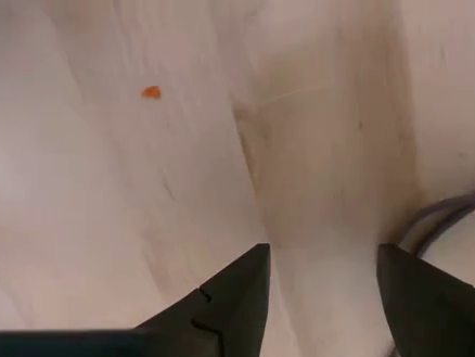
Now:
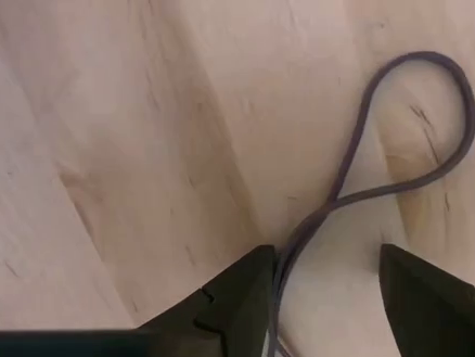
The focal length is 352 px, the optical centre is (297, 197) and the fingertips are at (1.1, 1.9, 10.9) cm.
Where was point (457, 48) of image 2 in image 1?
out of view
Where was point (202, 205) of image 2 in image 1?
[366, 150]
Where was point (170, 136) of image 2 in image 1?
[349, 74]
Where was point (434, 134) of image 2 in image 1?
out of view
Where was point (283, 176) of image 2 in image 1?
[459, 131]
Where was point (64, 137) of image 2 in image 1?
[243, 67]
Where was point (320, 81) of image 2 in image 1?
out of view
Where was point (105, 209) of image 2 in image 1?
[269, 145]
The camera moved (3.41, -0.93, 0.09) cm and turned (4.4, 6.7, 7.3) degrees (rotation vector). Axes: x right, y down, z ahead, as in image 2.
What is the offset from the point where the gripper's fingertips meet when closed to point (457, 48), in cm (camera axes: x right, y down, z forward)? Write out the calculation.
In image 1: out of view, so can't triangulate
Estimated depth ≈ 9.1 cm
Right of the camera = (x - centre x) · depth / focal length = (457 - 297) · 9.1 / 352 = 4.1 cm
Down from the camera = (y - centre y) · depth / focal length = (48 - 197) · 9.1 / 352 = -3.9 cm
Offset = (right, down, depth) - fingertips = (4.1, -3.9, 9.1) - (1.1, 1.9, 10.9) = (3.0, -5.8, -1.8) cm
Would the fingertips close on that exact spot? no
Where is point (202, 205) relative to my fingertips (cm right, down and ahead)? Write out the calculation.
In image 1: (366, 150)
Lens distortion: small
Corrected for the turn = (366, 150) rotated by (-4.4, -6.7, -7.3) degrees = (319, 172)
Parallax in x = 319 - 202 = 117 px
Pixels from centre = 319 - 297 = 22 px
Depth = (focal length · move right - pixels from centre · move ahead) / parallax = (352 · 3.41 - 22 · 0.09) / 117 = (1200.32 - 1.98) / 117 = 1198.34 / 117 = 10.2 cm
Right of the camera = (x - centre x) · depth / focal length = (202 - 297) · 10.2 / 352 = -2.8 cm
Down from the camera = (y - centre y) · depth / focal length = (205 - 197) · 10.2 / 352 = 0.2 cm
Offset = (right, down, depth) - fingertips = (-2.8, 0.2, 10.2) - (1.1, 1.9, 10.9) = (-3.9, -1.7, -0.7) cm
Would the fingertips close on that exact spot? maybe
